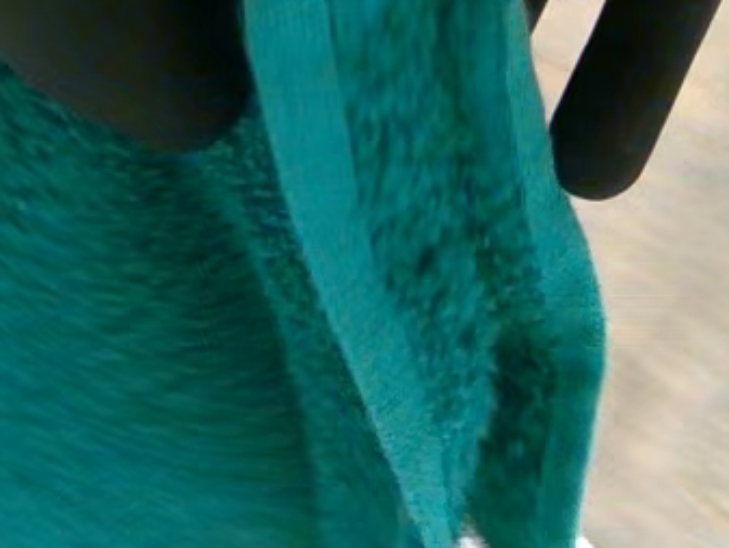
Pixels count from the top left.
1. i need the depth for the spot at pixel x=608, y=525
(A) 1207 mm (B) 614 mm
(B) 614 mm
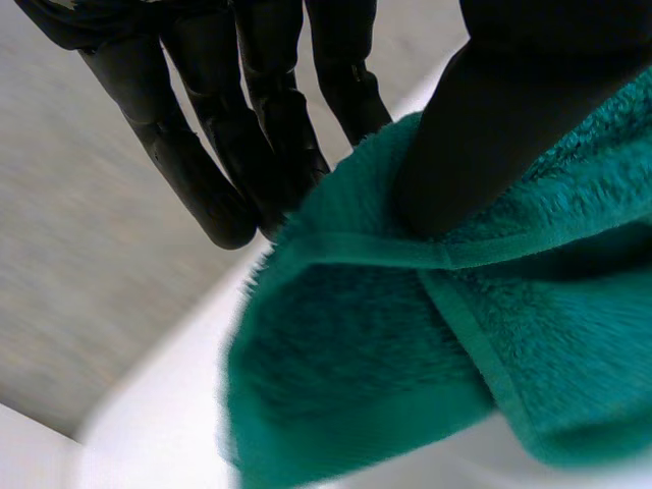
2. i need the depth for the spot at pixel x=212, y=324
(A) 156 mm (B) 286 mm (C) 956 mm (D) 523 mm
(D) 523 mm
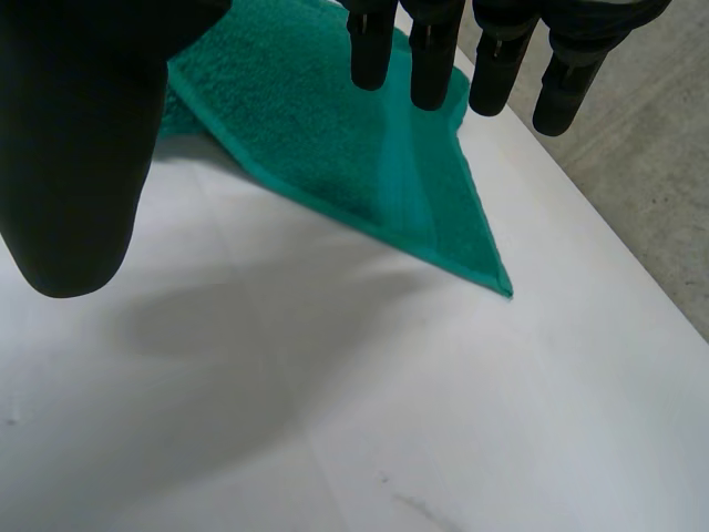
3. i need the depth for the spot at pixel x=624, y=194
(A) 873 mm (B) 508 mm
(B) 508 mm
